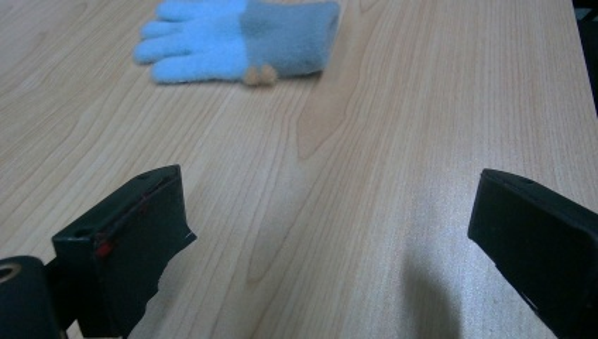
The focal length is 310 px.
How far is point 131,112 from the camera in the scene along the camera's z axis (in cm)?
17.0

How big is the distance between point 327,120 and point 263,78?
4.6 centimetres

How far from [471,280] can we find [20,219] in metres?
0.190

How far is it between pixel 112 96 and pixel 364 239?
0.164 metres

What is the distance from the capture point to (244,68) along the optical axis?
0.171 meters

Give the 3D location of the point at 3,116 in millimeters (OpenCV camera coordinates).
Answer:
(-172, -31, 177)

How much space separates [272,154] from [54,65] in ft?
0.564

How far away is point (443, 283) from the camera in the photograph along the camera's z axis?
10.8 centimetres

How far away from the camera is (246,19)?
0.185m

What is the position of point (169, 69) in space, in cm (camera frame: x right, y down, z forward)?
(-7.6, -5.9, 17.9)

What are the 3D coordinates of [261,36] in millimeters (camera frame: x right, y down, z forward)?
(-22, -78, 177)

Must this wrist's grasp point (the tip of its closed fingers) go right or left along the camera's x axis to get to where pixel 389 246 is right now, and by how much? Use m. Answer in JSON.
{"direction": "right", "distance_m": 0.025}

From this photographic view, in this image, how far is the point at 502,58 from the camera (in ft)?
0.563

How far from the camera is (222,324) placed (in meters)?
0.106

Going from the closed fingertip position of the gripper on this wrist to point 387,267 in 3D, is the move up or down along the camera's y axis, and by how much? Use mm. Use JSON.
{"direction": "down", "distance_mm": 29}

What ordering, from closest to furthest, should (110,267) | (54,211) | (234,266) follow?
(110,267) < (234,266) < (54,211)

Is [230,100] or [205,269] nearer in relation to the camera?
[205,269]

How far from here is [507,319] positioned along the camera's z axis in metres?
0.100

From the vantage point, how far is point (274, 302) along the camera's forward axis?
0.357 feet

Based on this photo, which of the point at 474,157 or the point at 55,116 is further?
the point at 55,116

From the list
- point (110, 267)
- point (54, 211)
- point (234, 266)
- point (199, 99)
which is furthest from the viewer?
point (199, 99)

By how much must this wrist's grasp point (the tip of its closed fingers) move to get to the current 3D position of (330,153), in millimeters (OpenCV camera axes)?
(5, -15, 30)

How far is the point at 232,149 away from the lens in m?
0.150

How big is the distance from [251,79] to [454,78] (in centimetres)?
11.1

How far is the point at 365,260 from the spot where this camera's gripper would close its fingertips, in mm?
31

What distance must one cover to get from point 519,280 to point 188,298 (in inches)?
4.09
